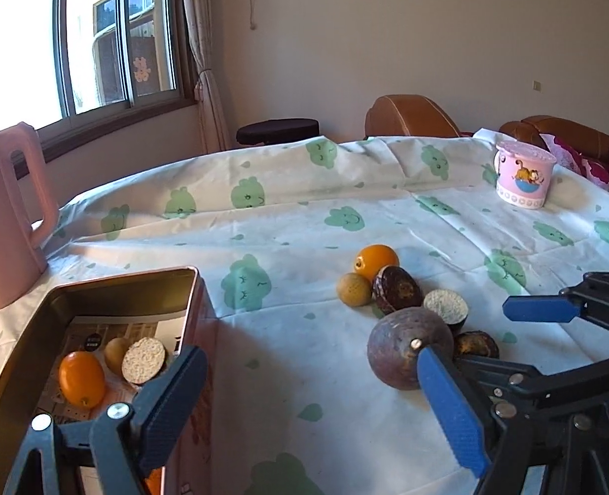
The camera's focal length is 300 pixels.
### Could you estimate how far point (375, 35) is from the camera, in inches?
~75.9 in

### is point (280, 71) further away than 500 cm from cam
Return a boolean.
false

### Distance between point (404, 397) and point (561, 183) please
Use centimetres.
~46.5 cm

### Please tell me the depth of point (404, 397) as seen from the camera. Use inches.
~6.0 in

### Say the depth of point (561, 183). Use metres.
~0.357 m

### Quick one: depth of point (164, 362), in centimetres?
~14.8 cm

